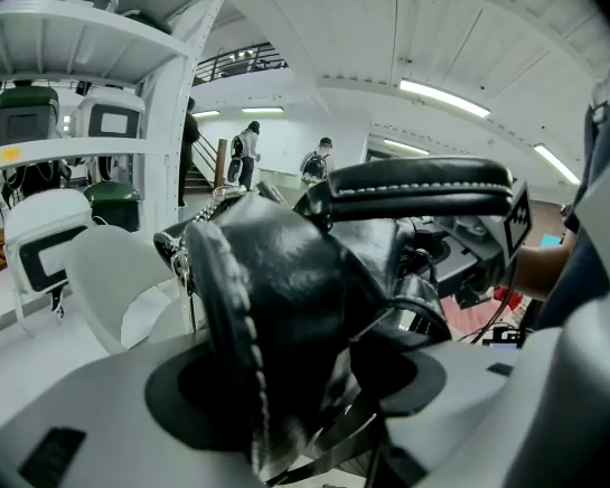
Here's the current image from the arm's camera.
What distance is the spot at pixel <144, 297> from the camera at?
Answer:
0.456 m
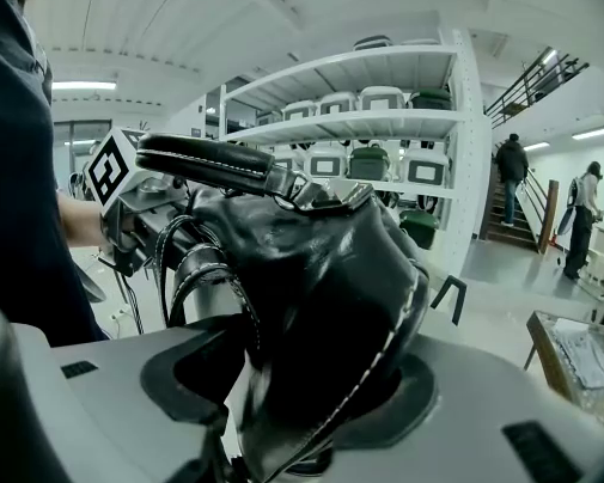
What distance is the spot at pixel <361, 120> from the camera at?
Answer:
0.985 m
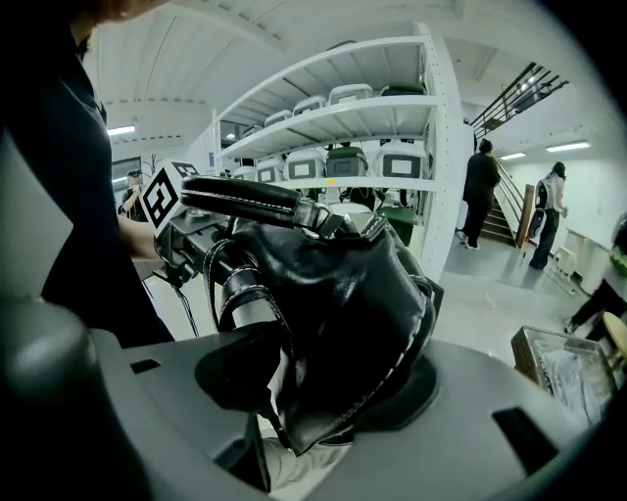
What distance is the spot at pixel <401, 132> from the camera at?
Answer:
0.901 m
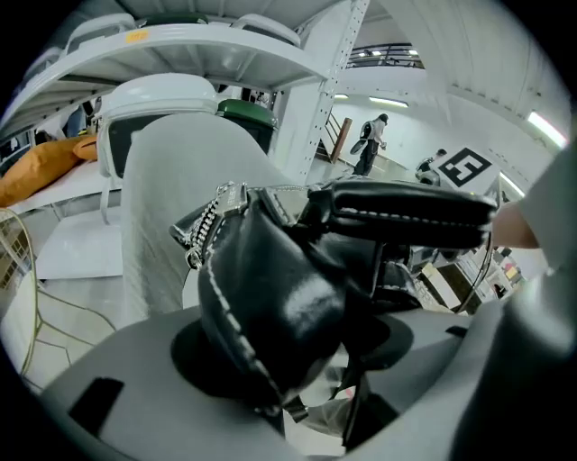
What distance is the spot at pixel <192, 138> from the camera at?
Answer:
0.185 m
